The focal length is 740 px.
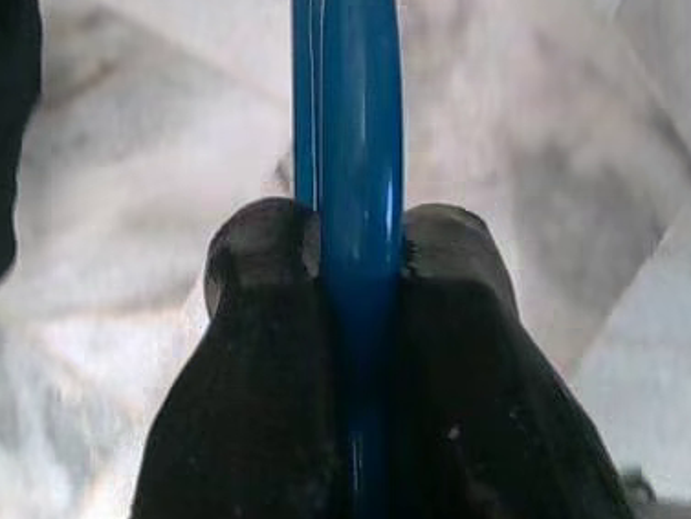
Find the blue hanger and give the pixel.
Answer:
(354, 46)

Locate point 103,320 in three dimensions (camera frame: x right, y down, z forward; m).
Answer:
(-0.214, 0.054, 0.633)

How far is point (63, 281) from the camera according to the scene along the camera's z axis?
25.07 inches

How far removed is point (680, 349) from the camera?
23.51 inches

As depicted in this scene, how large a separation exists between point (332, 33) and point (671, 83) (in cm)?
60.8

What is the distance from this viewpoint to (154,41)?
64.1 centimetres

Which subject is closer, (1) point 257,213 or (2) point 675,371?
(1) point 257,213

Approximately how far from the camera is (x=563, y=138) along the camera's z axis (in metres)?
0.61

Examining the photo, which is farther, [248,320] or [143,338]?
[143,338]

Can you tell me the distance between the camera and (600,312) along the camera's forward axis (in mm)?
604

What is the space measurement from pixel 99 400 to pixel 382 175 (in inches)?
24.20

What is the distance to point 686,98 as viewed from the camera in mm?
607

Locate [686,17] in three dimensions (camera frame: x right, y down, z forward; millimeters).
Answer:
(281, -200, 610)

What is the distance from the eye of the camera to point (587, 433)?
0.06 metres

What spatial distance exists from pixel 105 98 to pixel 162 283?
177 millimetres

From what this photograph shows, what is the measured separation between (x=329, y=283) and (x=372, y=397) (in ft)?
0.04

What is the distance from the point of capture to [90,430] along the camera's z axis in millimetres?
634

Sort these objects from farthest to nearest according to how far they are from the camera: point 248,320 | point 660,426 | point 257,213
point 660,426, point 257,213, point 248,320
